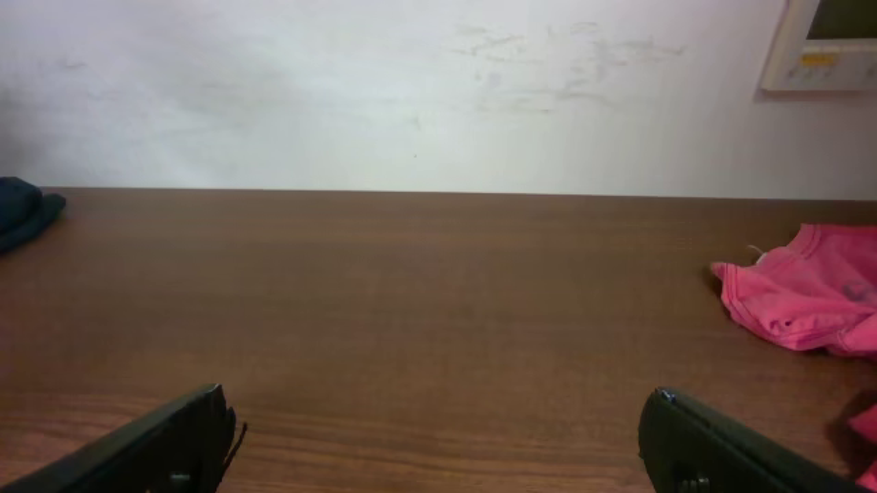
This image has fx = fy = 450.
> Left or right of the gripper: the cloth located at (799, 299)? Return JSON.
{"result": "right"}
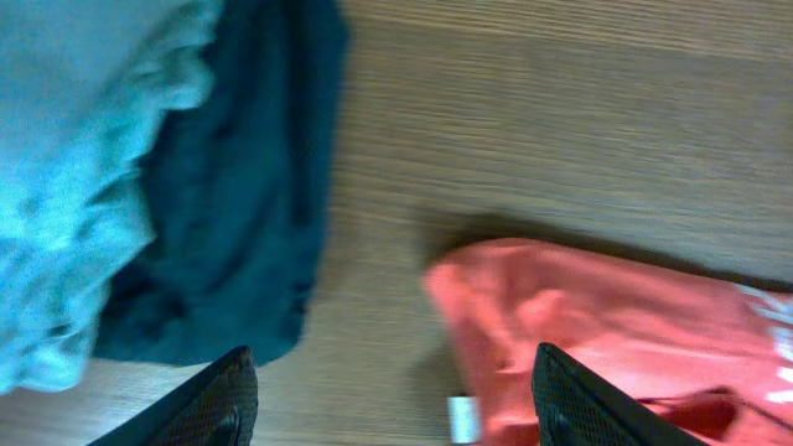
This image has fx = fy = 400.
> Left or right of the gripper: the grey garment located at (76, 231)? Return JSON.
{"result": "left"}
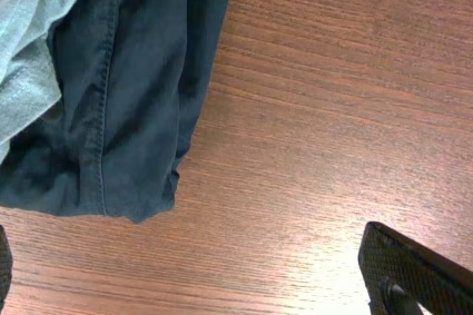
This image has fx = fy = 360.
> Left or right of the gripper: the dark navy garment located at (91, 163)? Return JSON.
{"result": "left"}
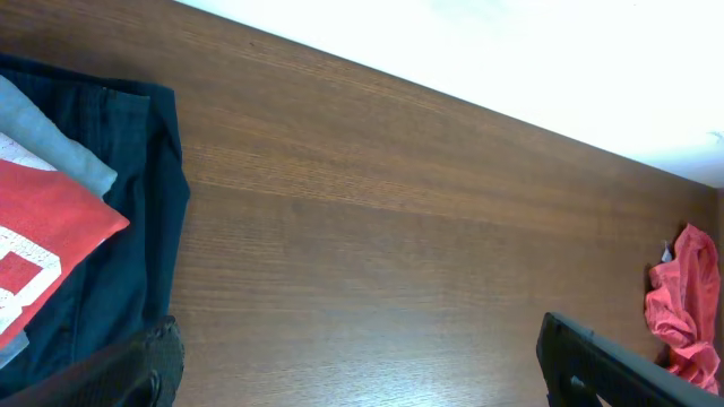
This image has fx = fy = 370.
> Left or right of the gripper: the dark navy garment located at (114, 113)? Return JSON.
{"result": "left"}
